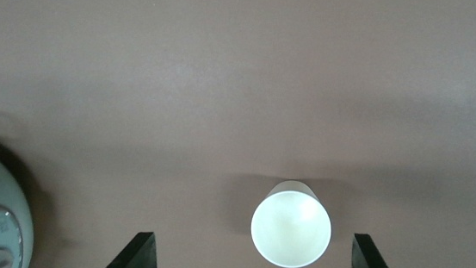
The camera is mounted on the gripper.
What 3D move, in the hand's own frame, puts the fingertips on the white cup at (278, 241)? Move 14 millimeters to the right, 78 millimeters down and 184 millimeters forward.
